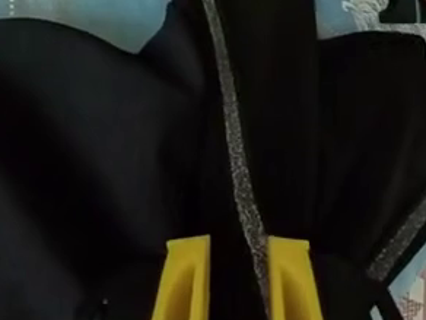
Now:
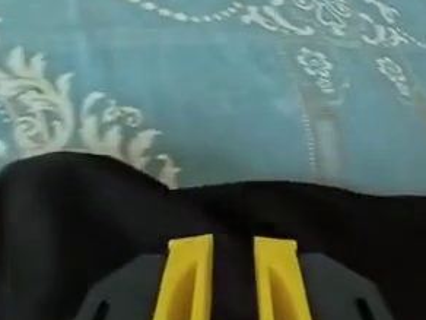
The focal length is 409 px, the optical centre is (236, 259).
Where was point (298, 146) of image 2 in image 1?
out of view
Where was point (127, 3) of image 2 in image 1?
out of view
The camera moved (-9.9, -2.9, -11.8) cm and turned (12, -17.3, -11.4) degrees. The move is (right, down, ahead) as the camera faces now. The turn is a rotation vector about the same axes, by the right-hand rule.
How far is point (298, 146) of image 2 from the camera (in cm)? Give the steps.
Match in image 1: out of view, so can't triangulate
Estimated depth ~ 33.8 cm
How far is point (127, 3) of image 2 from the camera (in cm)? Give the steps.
Match in image 1: out of view, so can't triangulate
Estimated depth ~ 31.3 cm
